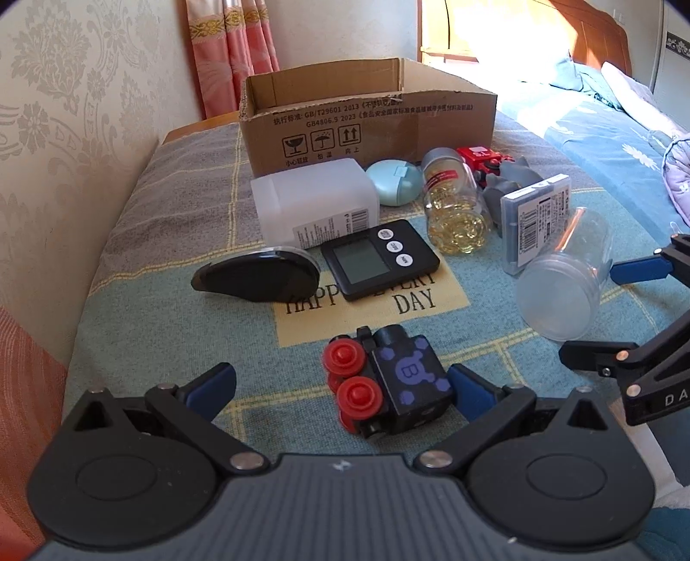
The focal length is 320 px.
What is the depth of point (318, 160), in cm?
26.6
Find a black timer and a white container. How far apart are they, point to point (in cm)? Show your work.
Black timer: at (367, 262), depth ≈ 20.9 cm
White container: at (310, 205), depth ≈ 20.5 cm
Offset in the image plane ≈ 5.2 cm
Depth offset = 20.9 − 20.5 = 0.4 cm
Straight-line distance = √(offset in the image plane² + depth offset²) = √(5.2² + 0.4²) = 5.2 cm
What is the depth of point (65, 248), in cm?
20.0
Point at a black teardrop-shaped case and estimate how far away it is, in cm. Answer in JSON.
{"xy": [283, 273], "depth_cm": 18.2}
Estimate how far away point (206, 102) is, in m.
0.770
